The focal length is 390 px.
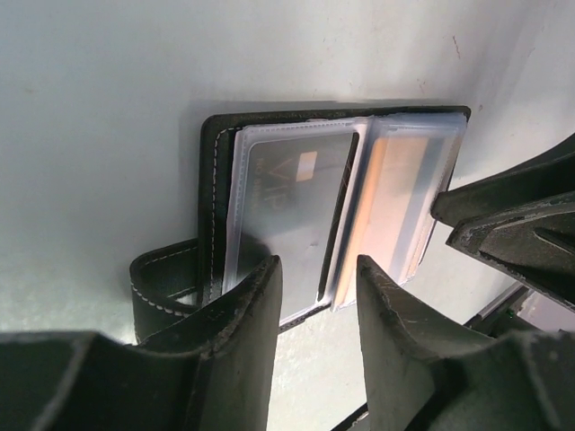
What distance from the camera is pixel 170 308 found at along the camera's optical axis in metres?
0.114

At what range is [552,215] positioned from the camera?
0.526 ft

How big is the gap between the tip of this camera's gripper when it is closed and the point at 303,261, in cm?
1.6

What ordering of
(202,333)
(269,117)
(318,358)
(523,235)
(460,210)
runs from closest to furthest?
(202,333) < (269,117) < (523,235) < (460,210) < (318,358)

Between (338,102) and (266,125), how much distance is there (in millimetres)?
38

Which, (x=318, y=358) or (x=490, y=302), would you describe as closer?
(x=318, y=358)

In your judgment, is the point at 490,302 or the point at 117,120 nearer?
the point at 117,120

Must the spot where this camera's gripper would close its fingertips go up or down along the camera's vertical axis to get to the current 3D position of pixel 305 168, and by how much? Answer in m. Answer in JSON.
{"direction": "up", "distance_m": 0.035}

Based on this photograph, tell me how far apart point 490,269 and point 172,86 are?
407 mm

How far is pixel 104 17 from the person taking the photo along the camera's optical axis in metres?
0.089

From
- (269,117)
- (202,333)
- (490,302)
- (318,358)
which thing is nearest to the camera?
(202,333)

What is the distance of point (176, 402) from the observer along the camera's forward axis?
0.171 feet

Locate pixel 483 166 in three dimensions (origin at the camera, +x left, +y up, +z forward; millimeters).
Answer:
(-141, 35, 265)

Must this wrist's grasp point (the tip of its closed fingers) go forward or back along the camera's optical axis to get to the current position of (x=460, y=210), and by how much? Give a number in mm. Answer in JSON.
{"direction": "forward", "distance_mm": 52}

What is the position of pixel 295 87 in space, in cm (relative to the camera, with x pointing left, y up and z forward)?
(-0.3, 4.3, 13.0)

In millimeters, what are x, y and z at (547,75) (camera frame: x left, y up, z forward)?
(-195, 105, 271)

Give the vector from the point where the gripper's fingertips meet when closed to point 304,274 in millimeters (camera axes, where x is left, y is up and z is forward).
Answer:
(4, -7, 19)

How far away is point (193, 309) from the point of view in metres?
0.115

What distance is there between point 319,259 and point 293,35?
0.091 metres

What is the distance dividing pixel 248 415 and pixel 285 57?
10.1cm

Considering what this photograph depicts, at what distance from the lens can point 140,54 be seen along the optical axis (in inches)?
3.80

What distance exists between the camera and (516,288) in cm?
53.6

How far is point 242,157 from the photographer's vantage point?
0.120 metres

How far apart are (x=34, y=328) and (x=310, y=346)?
0.139 metres

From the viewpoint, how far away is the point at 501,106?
0.794 feet

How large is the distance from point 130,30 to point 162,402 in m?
0.083
